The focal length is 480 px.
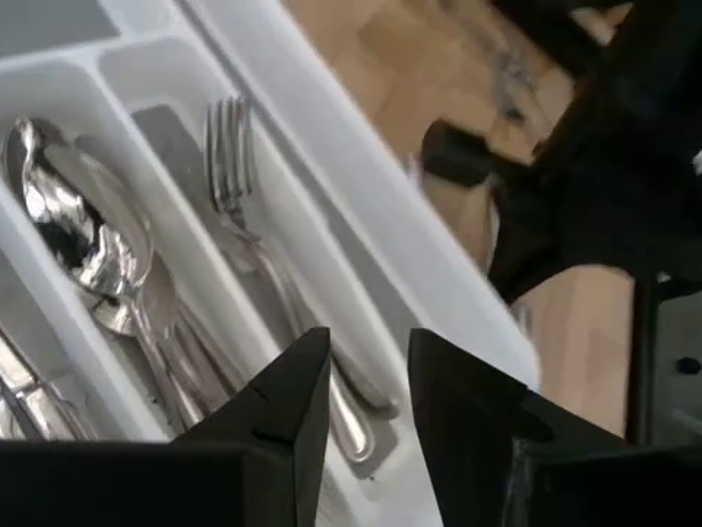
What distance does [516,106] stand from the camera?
46.9 centimetres

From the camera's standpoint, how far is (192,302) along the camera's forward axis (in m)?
0.214

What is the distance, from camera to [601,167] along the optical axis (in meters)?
0.246

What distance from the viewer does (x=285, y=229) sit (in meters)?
0.255

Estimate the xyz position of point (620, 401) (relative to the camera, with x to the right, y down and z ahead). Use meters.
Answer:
(0.206, 0.106, 0.378)

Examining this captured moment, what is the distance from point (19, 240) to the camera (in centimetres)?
17.3

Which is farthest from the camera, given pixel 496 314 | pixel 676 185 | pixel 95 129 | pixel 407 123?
pixel 407 123

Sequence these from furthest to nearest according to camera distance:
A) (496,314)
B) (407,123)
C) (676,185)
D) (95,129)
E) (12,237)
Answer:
(407,123), (496,314), (676,185), (95,129), (12,237)

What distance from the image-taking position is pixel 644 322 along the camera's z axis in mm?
433

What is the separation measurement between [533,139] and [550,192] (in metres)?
0.219

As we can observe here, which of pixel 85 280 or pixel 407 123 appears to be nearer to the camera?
pixel 85 280

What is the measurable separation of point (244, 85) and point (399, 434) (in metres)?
0.235

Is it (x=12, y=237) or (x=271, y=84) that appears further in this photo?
(x=271, y=84)

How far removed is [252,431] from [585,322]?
389 millimetres

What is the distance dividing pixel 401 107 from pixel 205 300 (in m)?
0.244

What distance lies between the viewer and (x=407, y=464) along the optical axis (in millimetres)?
252

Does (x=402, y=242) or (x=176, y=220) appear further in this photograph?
(x=402, y=242)

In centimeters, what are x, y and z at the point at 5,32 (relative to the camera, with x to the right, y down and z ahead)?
(-18.5, -12.3, 23.7)

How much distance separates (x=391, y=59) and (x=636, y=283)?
0.301 metres

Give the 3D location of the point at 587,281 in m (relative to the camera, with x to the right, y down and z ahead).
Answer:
(0.198, 0.016, 0.415)

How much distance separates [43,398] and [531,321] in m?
0.315

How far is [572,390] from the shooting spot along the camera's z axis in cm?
35.5

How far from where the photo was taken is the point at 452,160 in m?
0.263
